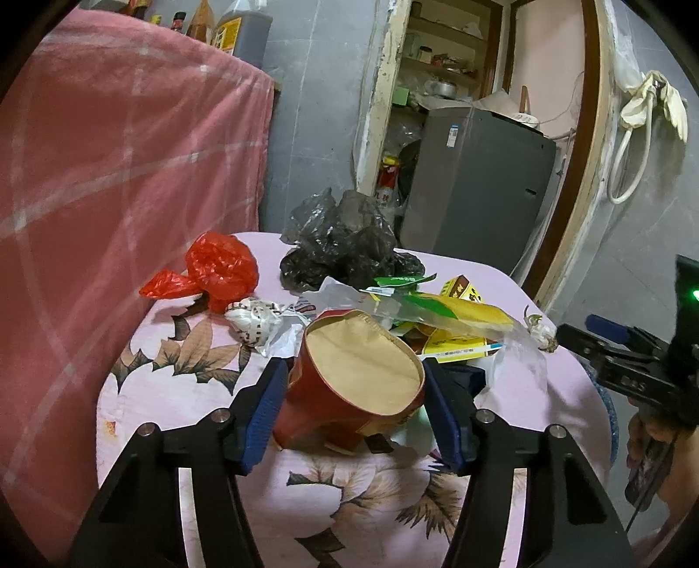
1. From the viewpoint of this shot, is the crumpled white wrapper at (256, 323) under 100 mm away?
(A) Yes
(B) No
(B) No
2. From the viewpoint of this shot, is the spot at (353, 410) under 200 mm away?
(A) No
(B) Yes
(B) Yes
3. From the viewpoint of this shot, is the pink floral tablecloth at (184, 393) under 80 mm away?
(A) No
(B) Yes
(A) No
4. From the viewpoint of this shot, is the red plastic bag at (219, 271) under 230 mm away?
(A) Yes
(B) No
(A) Yes
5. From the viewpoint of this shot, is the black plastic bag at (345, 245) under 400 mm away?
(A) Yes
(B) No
(A) Yes
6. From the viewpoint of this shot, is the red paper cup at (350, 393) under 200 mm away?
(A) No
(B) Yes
(B) Yes
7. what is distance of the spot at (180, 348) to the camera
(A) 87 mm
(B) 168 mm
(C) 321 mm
(B) 168 mm
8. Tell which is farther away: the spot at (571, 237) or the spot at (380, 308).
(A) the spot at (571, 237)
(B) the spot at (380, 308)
(A) the spot at (571, 237)
